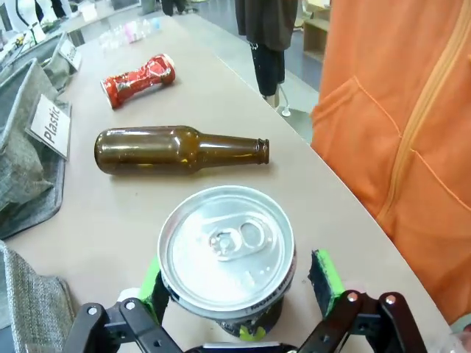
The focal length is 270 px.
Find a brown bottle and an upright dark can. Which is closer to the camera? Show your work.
Brown bottle: at (177, 151), depth: about 26.4 cm
Upright dark can: at (227, 246), depth: about 10.3 cm
Compare the depths: 10.3 < 26.4
Answer: upright dark can
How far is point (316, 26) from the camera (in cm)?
189.9
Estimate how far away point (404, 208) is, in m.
0.20
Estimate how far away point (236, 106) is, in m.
0.37
